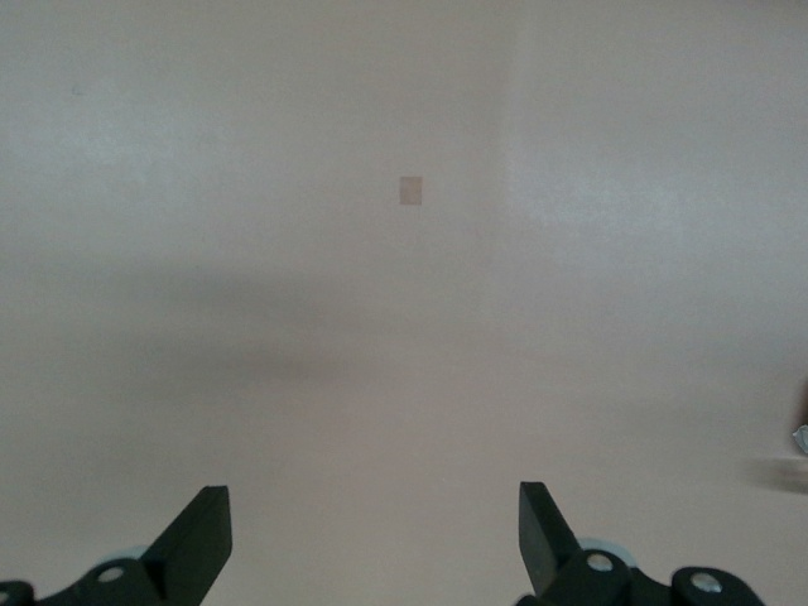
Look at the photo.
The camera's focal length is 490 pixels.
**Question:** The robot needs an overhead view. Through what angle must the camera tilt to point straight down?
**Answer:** 8 deg

